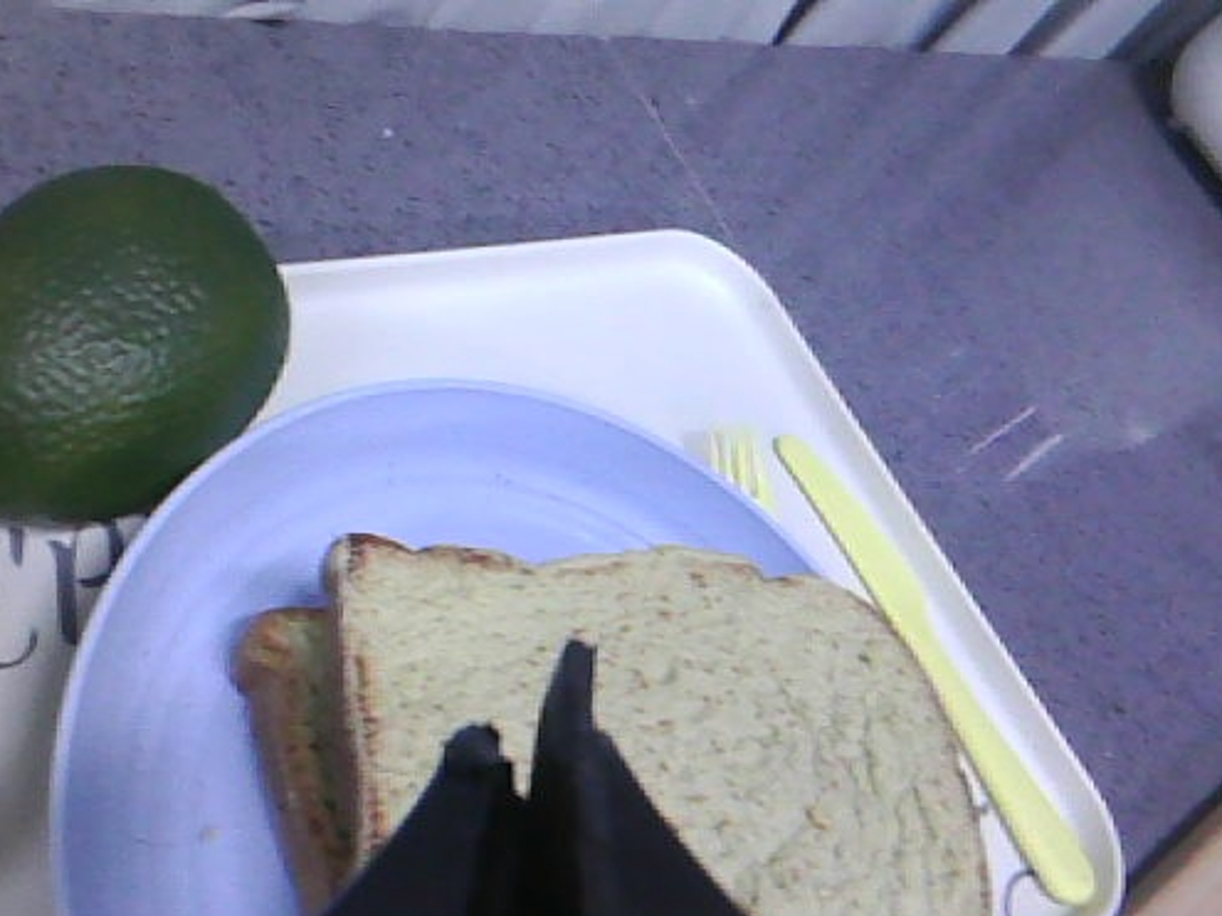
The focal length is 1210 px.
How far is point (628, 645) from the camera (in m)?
0.26
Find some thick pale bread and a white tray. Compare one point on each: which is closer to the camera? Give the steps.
Thick pale bread: pixel (783, 729), depth ≈ 26.2 cm
White tray: pixel (652, 327), depth ≈ 42.1 cm
Depths: 26.2 < 42.1
Closer: thick pale bread
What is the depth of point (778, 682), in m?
0.27
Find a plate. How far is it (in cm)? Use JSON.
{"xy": [176, 895], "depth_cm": 25.0}
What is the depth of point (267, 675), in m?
0.26
